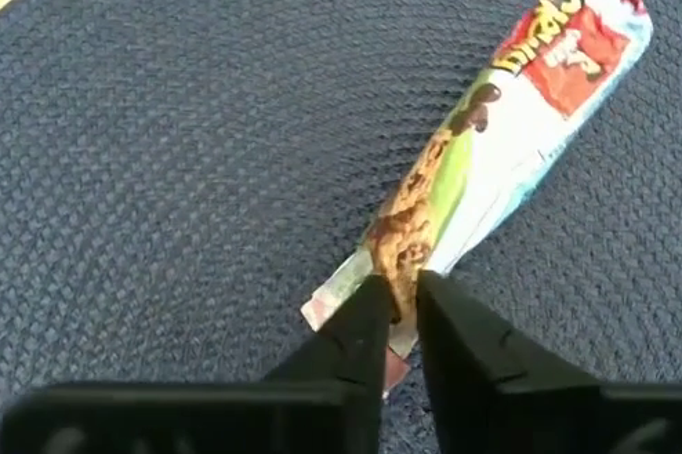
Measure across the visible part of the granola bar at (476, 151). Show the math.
Actual size ≈ 3.1 cm
Endpoints: (440, 125), (531, 193)
Apparent size = √((531 - 440)² + (193 - 125)²) = 114 px
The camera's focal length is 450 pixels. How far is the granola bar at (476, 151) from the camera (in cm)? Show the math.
Distance from the camera = focal length × actual size / apparent size = 450 × 3.1 / 114 = 12.2 cm
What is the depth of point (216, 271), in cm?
13.4
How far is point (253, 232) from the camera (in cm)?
13.7
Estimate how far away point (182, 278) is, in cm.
13.4
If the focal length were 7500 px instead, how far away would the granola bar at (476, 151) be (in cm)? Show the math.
Distance from the camera = focal length × actual size / apparent size = 7500 × 3.1 / 114 = 203.9 cm
